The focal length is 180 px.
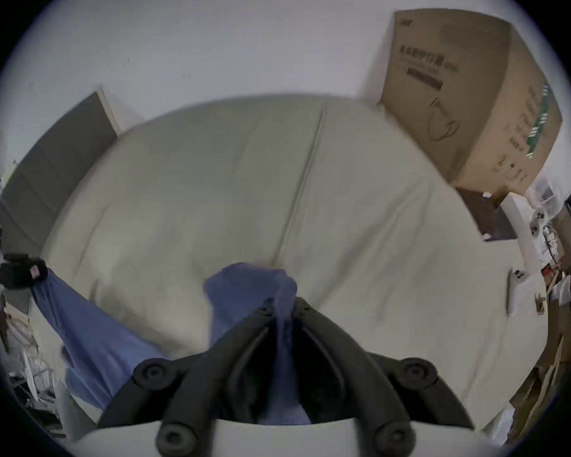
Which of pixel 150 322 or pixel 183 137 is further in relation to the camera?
pixel 183 137

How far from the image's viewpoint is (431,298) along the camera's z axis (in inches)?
7.73

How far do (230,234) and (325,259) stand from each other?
145 millimetres

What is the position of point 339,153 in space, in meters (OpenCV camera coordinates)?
(0.122, -0.169, 0.375)

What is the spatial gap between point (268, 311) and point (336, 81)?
2.968 feet

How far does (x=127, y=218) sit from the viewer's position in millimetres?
297

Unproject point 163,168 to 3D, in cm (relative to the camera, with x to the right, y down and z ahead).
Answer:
(-31.8, -15.4, 38.3)

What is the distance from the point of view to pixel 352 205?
0.953 ft

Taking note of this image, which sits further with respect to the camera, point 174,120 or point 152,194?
point 174,120

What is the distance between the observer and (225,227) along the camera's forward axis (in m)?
0.277

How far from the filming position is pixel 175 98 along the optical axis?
642mm

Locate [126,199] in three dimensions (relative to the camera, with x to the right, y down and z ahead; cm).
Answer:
(-39.7, -7.0, 33.1)

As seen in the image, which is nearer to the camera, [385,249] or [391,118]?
[385,249]

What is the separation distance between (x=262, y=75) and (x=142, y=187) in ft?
2.196

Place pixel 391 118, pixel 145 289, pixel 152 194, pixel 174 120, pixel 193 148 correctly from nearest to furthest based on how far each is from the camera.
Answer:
pixel 145 289 < pixel 152 194 < pixel 193 148 < pixel 391 118 < pixel 174 120

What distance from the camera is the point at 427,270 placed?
0.724ft

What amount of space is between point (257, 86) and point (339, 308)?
2.883 ft

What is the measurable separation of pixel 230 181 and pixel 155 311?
10.42 inches

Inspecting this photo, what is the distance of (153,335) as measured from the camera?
0.181 m

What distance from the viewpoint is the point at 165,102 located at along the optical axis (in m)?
0.644

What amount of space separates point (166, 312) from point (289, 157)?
0.365 m

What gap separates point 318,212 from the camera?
0.284 metres

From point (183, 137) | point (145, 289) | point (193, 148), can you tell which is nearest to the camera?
point (145, 289)
